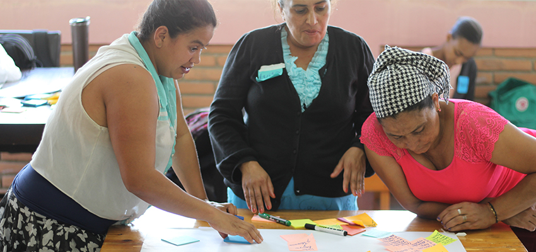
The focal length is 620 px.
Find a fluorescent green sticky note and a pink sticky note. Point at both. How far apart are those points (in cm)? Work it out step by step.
Fluorescent green sticky note: pixel (440, 238), depth ≈ 182.8 cm
Pink sticky note: pixel (395, 240), depth ≈ 181.4 cm
Gap across the image ≈ 13.5 cm
Depth gap = 182.8 - 181.4 = 1.4 cm
Distance = sqrt(gap across the image^2 + depth gap^2) = sqrt(13.5^2 + 1.4^2) = 13.6 cm
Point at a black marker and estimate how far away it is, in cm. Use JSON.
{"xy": [326, 229], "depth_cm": 186.0}
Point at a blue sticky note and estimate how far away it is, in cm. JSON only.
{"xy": [180, 240], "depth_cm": 179.2}
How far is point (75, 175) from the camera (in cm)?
167.2
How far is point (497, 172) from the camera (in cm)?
190.2
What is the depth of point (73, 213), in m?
1.71
